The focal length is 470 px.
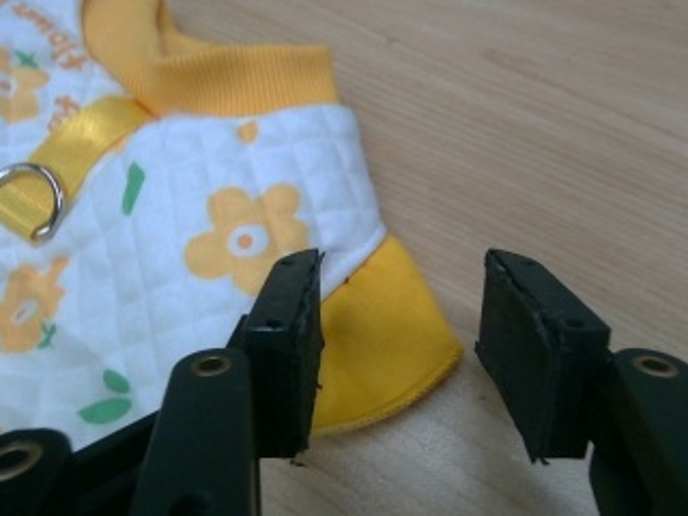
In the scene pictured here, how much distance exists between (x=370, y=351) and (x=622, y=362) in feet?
0.19

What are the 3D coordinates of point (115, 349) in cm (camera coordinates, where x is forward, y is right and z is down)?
(12.1, -5.8, 2.3)

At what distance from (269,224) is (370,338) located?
0.04 m

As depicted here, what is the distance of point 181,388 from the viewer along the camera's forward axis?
2.50 inches

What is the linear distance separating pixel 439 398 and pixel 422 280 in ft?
0.10

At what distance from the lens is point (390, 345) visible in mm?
114

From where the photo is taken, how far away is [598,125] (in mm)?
148

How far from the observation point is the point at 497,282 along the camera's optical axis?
86 millimetres

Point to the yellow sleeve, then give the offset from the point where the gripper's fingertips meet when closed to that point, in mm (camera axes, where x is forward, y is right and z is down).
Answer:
(381, 327), offset (0, -4, 10)

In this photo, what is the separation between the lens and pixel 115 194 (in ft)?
0.44

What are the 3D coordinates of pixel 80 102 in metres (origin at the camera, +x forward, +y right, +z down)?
(0.150, -0.083, -0.049)

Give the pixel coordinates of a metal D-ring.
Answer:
[24, 198]

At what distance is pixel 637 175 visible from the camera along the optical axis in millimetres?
137

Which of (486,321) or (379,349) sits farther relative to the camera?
(379,349)

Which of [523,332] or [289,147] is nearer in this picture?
[523,332]

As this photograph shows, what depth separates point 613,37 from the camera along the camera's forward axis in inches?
6.61

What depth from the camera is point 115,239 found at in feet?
0.43

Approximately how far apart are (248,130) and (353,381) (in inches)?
3.12

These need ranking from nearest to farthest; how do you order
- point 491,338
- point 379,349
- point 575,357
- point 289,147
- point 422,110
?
point 575,357 → point 491,338 → point 379,349 → point 289,147 → point 422,110
